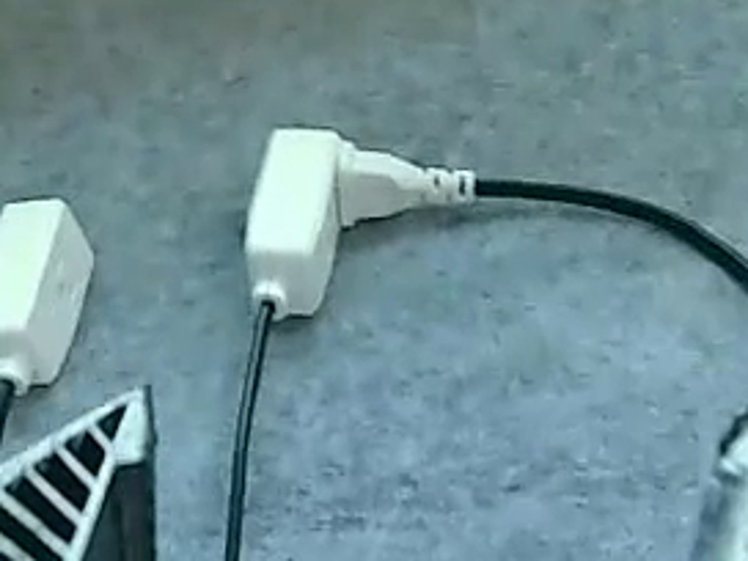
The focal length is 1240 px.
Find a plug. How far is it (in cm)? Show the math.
Position in the image: (34, 279)
Edges: (1, 380), (60, 203)
Span in pixels = sqrt((60 - 1)^2 + (380 - 203)^2) = 187 px
True span: about 5.5 cm
Distance from the camera = focal length * true span / span in pixels = 1240 * 5.5 / 187 = 36.5 cm
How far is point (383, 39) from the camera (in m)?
0.412
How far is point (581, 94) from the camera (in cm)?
37.0
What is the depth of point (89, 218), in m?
0.391
